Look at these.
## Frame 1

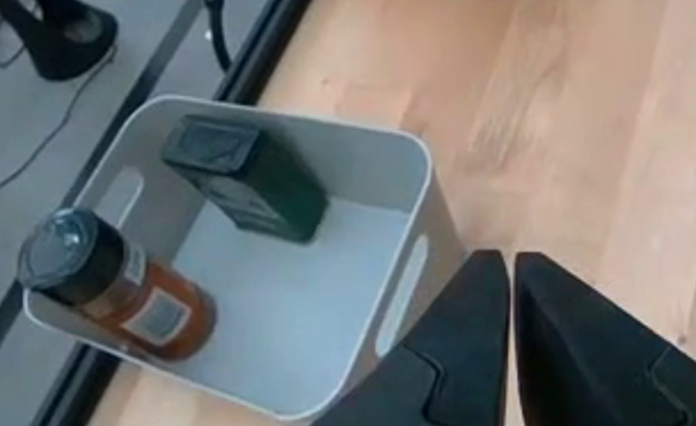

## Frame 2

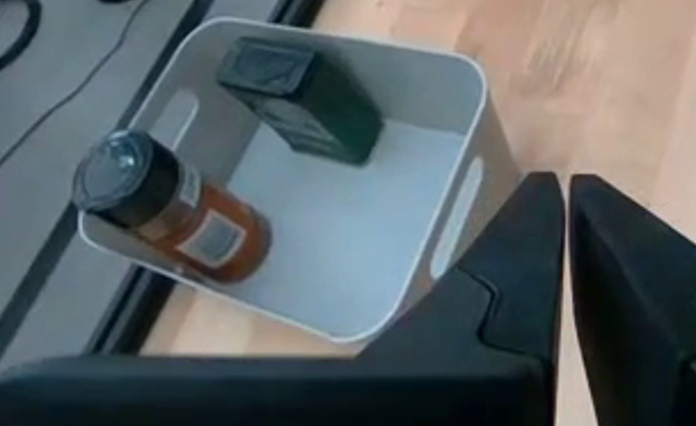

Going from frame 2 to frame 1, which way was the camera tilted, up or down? up
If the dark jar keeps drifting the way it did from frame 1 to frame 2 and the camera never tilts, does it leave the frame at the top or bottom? top
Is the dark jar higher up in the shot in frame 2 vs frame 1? yes
